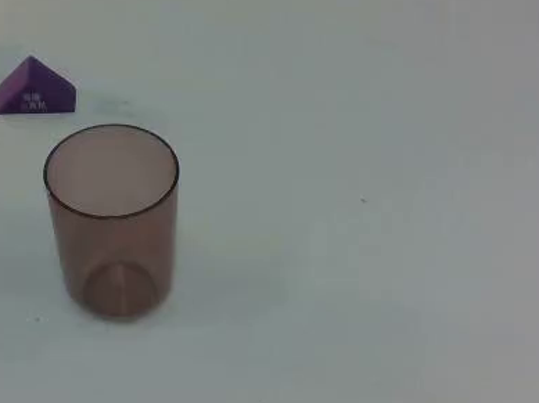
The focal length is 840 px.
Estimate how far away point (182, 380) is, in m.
0.458
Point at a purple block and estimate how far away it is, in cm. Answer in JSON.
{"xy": [35, 89], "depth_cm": 59.2}
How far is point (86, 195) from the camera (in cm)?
47.3
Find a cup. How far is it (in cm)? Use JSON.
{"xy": [108, 175], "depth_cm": 46.7}
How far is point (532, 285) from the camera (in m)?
0.503
